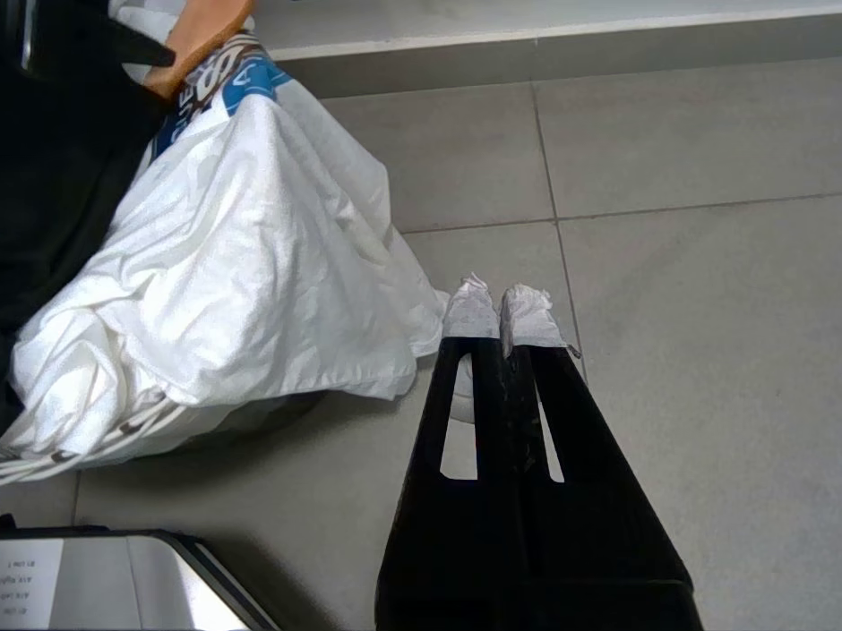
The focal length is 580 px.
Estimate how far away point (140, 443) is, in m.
0.372
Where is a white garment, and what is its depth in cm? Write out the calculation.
Location: (252, 296)
Edge pixels: (181, 134), (230, 404)
Apparent span = √((230 − 181)² + (404 − 134)²) = 274 px
True span ≈ 17.7 cm
Distance = focal length × true span ÷ apparent span = 580 × 17.7 ÷ 274 = 37.5 cm
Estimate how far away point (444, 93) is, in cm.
86.9
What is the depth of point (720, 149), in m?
0.821
